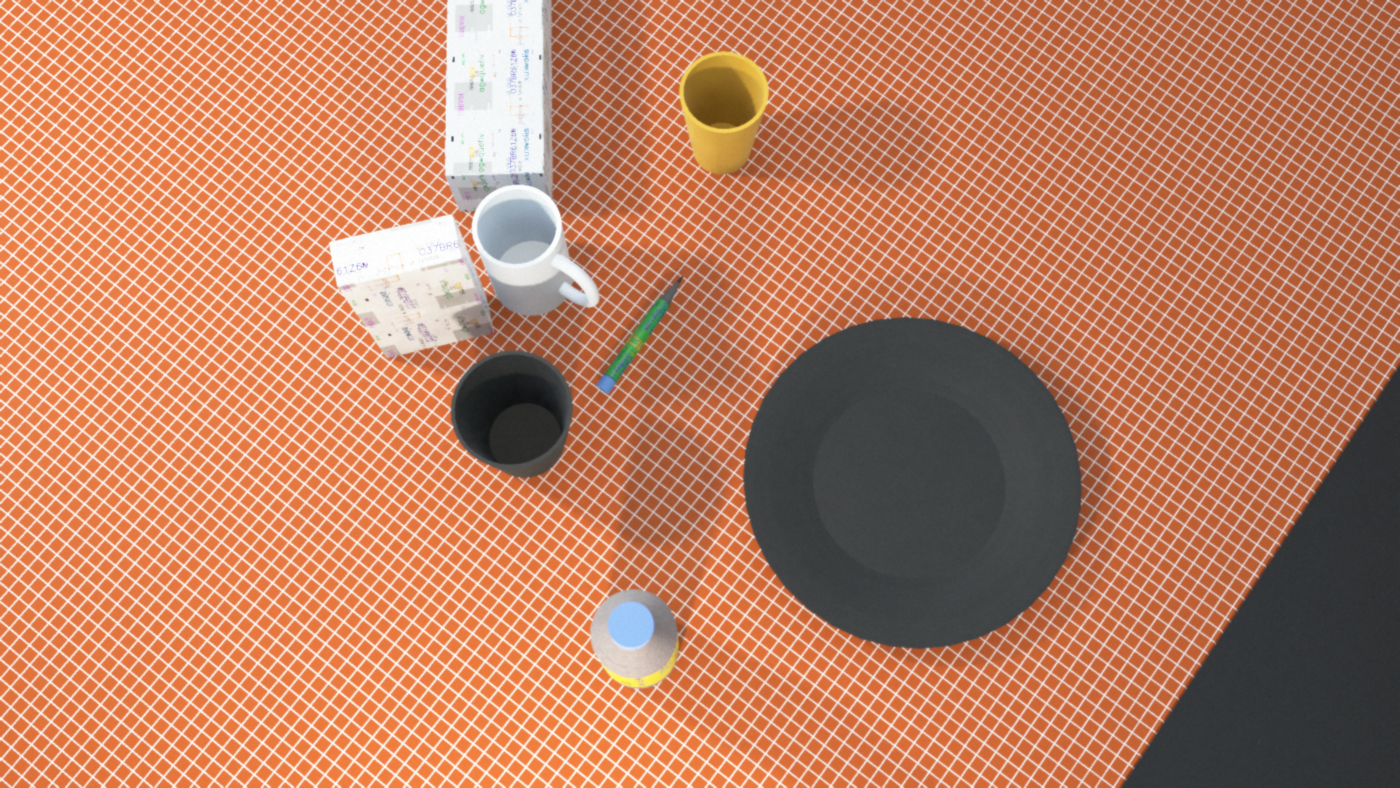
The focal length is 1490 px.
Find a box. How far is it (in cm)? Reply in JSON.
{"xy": [413, 285], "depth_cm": 105.9}
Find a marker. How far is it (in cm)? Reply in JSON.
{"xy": [637, 339], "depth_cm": 118.4}
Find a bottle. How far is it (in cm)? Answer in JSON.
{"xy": [635, 638], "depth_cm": 97.8}
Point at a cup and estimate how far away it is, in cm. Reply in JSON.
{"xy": [513, 412], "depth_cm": 117.6}
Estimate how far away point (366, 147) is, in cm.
124.0
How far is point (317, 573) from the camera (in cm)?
114.6
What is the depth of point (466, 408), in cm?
111.1
